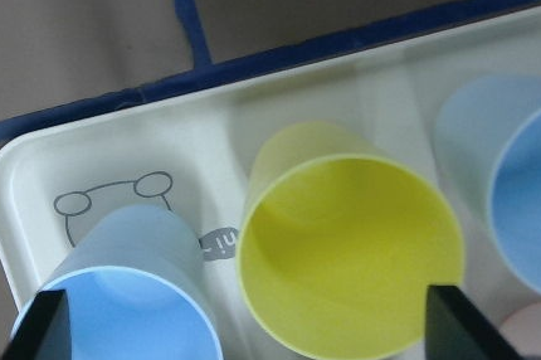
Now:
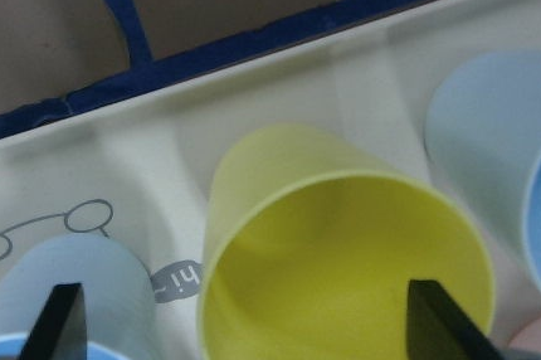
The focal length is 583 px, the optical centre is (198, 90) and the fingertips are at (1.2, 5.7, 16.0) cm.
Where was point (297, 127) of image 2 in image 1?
[325, 125]
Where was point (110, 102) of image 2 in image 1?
[175, 95]
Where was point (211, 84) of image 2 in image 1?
[257, 86]
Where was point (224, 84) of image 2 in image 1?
[266, 87]
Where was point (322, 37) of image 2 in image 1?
[350, 53]
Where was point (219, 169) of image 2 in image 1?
[259, 154]
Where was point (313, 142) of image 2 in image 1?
[332, 136]
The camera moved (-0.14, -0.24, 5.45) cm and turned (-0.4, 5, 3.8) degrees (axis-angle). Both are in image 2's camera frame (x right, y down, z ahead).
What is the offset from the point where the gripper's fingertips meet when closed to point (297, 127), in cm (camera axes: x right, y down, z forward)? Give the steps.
Match in image 1: (325, 125)
Lens distortion: small
With the camera's turn undone = (325, 125) rotated by (0.4, -5, -3.8) degrees = (274, 114)
Shift in x = 274 - 297 = -23 px
Pixels from centre = 274 - 198 = 76 px
Depth = (focal length * move right - pixels from centre * move ahead) / shift = (583 * (-0.14) - 76 * 5.45) / (-23) = (-81.62 - 414.2) / (-23) = -495.82 / (-23) = 21.6 cm
Right of the camera = (x - centre x) * depth / focal length = (297 - 198) * 21.6 / 583 = 3.7 cm
Down from the camera = (y - centre y) * depth / focal length = (127 - 90) * 21.6 / 583 = 1.4 cm
Offset = (right, down, depth) - fingertips = (3.7, 1.4, 21.6) - (1.2, 5.7, 16.0) = (2.5, -4.3, 5.6) cm
Would the fingertips close on that exact spot? no
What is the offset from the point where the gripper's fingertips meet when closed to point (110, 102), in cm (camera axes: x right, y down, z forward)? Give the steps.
Match in image 1: (175, 95)
Lens distortion: small
With the camera's turn undone = (175, 95) rotated by (0.4, -5, -3.8) degrees = (124, 94)
Shift in x = 124 - 110 = 14 px
Pixels from centre = 124 - 198 = -74 px
Depth = (focal length * move right - pixels from centre * move ahead) / shift = (583 * (-0.14) - (-74) * 5.45) / 14 = (-81.62 - (-403.3)) / 14 = 321.68 / 14 = 23.0 cm
Right of the camera = (x - centre x) * depth / focal length = (110 - 198) * 23.0 / 583 = -3.5 cm
Down from the camera = (y - centre y) * depth / focal length = (102 - 90) * 23.0 / 583 = 0.5 cm
Offset = (right, down, depth) - fingertips = (-3.5, 0.5, 23.0) - (1.2, 5.7, 16.0) = (-4.7, -5.2, 7.0) cm
Would the fingertips close on that exact spot? no
